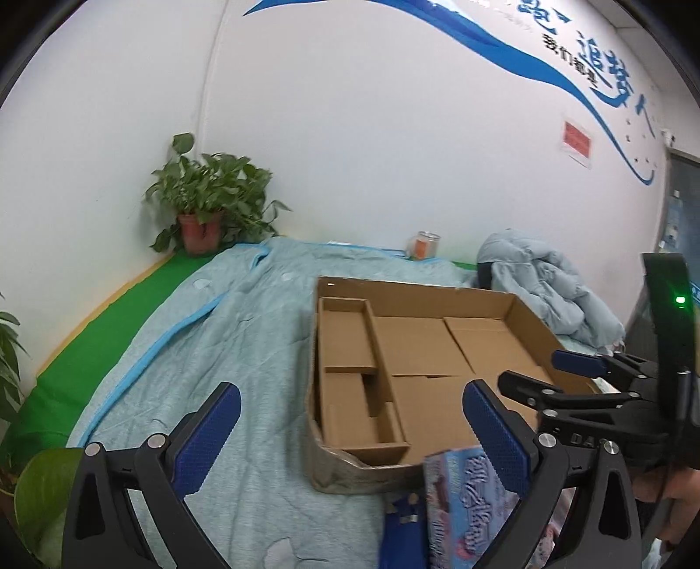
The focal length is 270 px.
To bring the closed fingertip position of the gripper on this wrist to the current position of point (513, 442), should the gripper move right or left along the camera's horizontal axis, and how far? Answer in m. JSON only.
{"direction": "right", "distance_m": 0.054}

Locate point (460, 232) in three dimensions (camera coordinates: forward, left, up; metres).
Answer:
(1.008, -0.453, 0.292)

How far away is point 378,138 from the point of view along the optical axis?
0.821 m

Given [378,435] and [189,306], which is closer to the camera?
[378,435]

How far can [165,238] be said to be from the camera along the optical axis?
2.371 feet

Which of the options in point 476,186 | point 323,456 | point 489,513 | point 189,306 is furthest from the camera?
point 476,186

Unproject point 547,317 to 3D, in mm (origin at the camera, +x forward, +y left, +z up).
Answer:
(553, -506, -35)

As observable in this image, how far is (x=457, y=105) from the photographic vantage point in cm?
75.8

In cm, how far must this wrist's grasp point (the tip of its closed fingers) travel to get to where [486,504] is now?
16.7

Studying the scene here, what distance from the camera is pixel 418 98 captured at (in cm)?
74.7

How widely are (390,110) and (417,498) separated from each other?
104.3cm

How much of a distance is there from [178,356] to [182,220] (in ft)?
1.839

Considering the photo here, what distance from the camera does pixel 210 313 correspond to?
44.3 centimetres

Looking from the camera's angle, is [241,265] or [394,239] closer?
[241,265]

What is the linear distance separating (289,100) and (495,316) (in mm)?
935

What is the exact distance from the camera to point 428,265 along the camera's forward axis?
0.909 metres

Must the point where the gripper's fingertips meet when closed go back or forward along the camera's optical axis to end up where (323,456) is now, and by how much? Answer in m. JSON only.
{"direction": "forward", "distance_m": 0.080}

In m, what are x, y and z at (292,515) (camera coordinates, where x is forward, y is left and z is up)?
(0.200, 0.057, -0.208)

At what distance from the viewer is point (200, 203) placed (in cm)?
61.5

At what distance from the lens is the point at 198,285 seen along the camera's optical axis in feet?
1.631

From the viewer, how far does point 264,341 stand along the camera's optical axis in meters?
0.439

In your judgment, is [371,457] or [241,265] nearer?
[371,457]

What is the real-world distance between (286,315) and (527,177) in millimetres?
1142

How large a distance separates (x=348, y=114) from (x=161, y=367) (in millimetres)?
918

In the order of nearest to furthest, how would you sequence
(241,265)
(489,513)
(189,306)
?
1. (489,513)
2. (189,306)
3. (241,265)

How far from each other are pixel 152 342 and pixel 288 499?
0.297 metres

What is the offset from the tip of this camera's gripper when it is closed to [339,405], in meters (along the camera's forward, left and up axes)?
(0.170, 0.012, -0.085)
